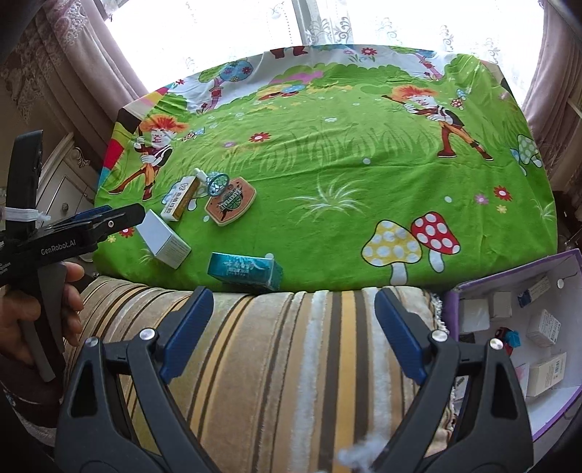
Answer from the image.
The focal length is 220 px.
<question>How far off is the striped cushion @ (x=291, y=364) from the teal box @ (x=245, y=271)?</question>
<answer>10.3 cm.</answer>
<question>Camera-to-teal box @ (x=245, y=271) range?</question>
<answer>20.2 cm.</answer>
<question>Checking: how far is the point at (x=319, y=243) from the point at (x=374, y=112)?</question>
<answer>27.5 cm.</answer>
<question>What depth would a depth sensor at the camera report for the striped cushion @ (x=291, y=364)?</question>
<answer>11.9 cm.</answer>
